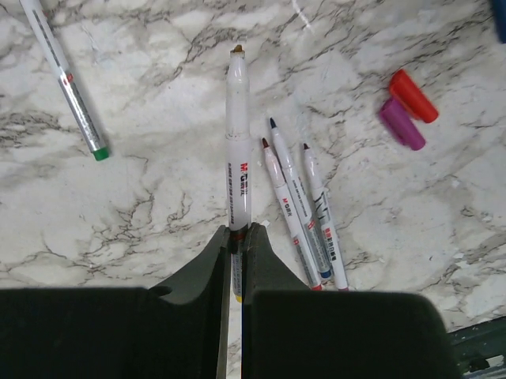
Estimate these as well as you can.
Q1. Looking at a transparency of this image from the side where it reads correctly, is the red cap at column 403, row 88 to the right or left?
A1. Right

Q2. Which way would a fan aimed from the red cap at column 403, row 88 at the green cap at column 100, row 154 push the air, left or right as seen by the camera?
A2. Left

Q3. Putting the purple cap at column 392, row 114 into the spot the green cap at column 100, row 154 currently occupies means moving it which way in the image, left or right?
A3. Left

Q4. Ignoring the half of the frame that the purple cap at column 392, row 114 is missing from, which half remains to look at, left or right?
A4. Right

